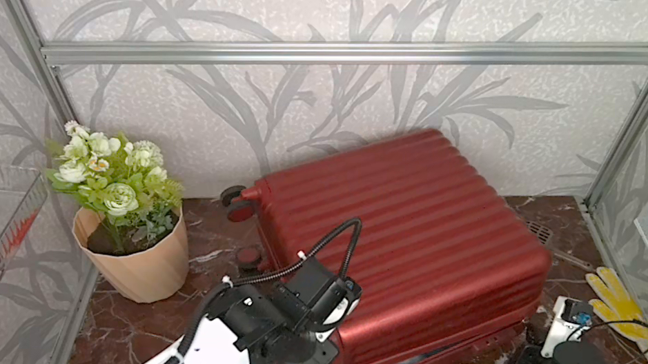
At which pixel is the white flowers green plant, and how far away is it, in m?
(138, 200), 0.870 m
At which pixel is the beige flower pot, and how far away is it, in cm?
(142, 258), 91.2 cm
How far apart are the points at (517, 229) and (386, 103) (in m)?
0.412
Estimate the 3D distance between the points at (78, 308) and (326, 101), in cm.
69.4
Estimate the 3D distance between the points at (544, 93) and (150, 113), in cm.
83.1
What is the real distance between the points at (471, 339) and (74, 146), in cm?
74.4
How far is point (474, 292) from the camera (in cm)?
78.2
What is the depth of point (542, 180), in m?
1.237
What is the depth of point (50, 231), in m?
1.037
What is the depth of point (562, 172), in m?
1.217
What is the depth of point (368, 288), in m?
0.789
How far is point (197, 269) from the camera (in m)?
1.106
